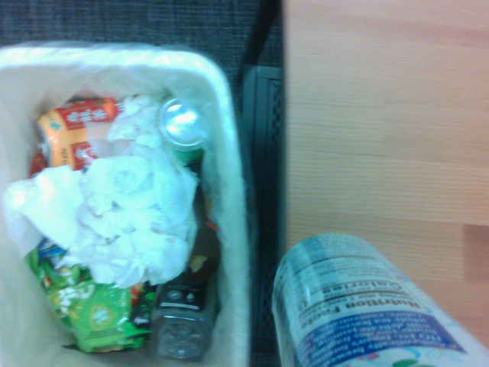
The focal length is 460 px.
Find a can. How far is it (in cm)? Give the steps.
Pixel: (65, 145)
Endpoints: (77, 101), (85, 165)
Apparent size = √((85 − 77)² + (165 − 101)²) = 64 px
True size ≈ 6.5 cm
Depth = focal length × true size / apparent size = 460 × 6.5 / 64 = 46.7 cm
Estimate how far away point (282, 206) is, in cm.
33.5
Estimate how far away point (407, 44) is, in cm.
33.6
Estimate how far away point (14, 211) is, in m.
0.444
